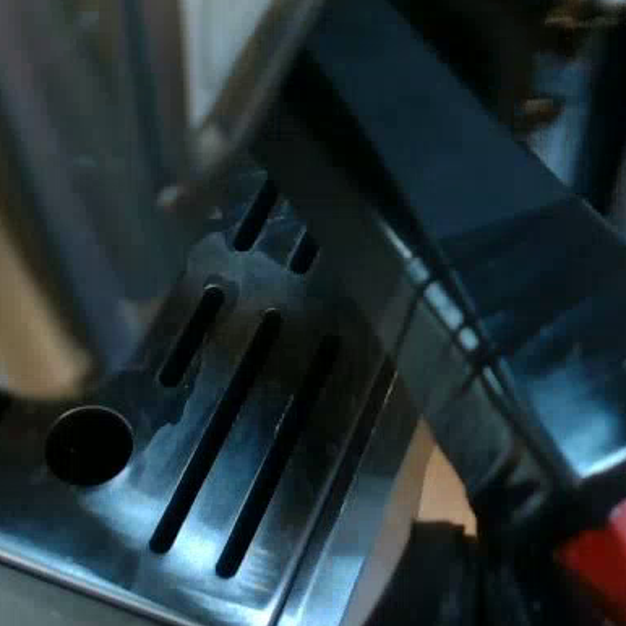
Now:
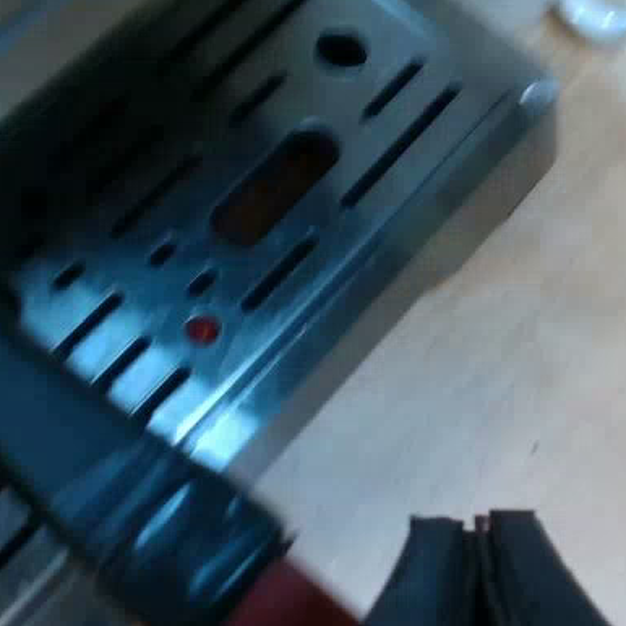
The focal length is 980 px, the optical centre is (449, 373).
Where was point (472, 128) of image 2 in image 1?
out of view
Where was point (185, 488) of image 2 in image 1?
moved
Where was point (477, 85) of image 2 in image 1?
out of view
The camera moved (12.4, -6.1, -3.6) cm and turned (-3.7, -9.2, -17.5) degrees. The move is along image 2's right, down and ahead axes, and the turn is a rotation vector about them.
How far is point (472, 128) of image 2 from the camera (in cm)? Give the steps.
In image 1: out of view, so can't triangulate
Depth ≈ 34.4 cm
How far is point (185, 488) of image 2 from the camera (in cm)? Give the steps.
In image 1: it moved, so can't triangulate
Depth ≈ 14.8 cm
